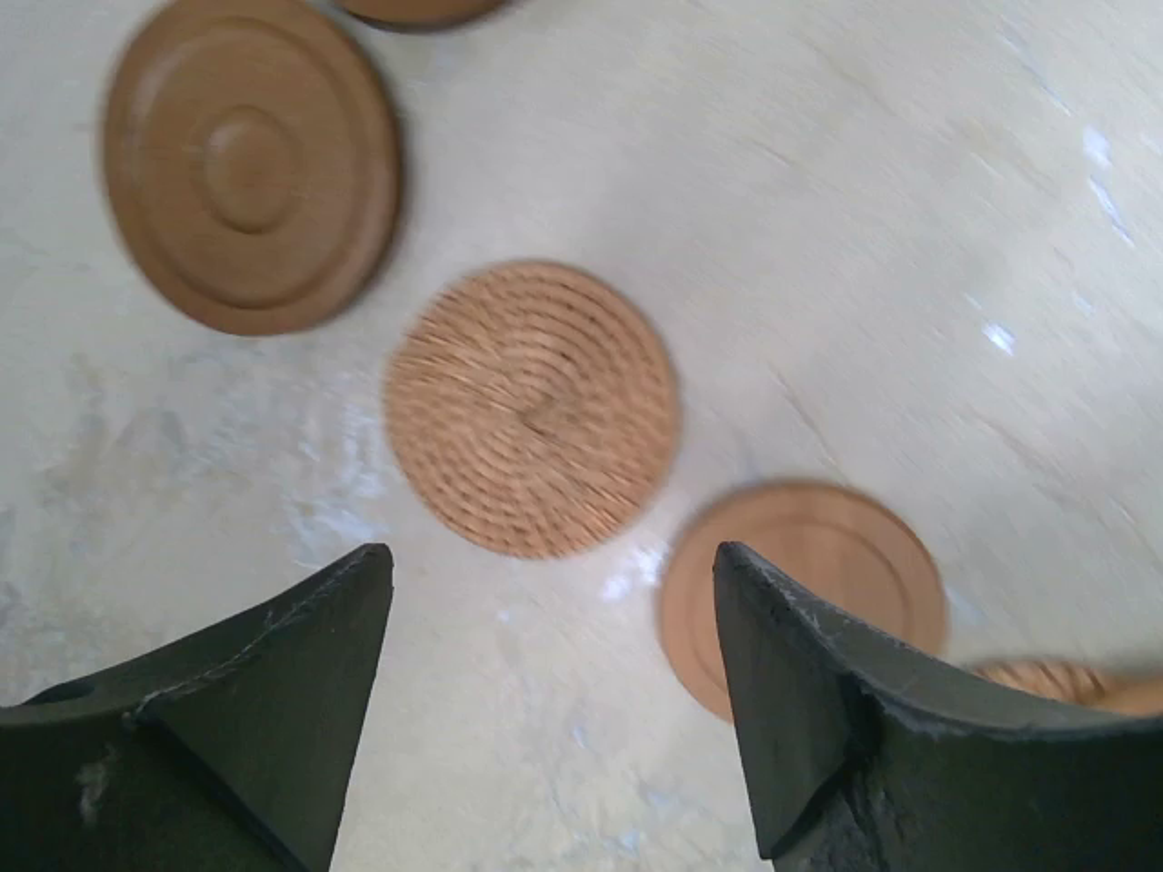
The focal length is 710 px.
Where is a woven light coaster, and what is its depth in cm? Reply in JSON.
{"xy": [531, 398], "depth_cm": 23.1}
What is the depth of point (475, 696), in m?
0.266
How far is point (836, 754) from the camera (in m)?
0.079
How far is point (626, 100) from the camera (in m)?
0.211
